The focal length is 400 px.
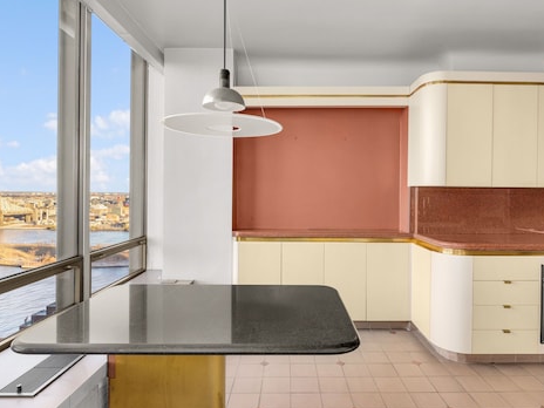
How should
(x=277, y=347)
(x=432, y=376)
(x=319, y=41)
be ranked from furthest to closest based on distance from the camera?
(x=319, y=41), (x=432, y=376), (x=277, y=347)

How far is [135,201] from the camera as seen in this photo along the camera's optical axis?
4189 millimetres

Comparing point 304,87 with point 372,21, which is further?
point 304,87

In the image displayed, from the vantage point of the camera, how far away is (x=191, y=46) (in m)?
3.81

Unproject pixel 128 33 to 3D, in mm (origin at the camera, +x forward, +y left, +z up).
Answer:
(3209, 1133, 1358)

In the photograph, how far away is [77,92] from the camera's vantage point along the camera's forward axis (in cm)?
278

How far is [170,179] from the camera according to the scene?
387 centimetres

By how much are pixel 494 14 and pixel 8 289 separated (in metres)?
3.75

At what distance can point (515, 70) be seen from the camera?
150 inches

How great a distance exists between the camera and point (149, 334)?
1423 millimetres

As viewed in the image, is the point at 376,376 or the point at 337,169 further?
the point at 337,169

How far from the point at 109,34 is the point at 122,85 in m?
0.49

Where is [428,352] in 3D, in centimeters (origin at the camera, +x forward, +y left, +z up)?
(324, -130, -122)

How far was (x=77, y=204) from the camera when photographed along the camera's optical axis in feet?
9.28

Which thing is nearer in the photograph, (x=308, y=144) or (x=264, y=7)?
(x=264, y=7)

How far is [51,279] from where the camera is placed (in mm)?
2642

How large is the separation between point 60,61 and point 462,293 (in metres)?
3.28

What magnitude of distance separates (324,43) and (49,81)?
2250 millimetres

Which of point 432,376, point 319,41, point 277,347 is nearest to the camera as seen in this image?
point 277,347

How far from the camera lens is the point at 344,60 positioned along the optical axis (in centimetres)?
397

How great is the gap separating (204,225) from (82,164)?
52.6 inches

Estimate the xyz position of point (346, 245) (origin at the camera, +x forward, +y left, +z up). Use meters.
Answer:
(3.68, -0.70, -0.39)

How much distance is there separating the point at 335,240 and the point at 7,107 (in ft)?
8.65
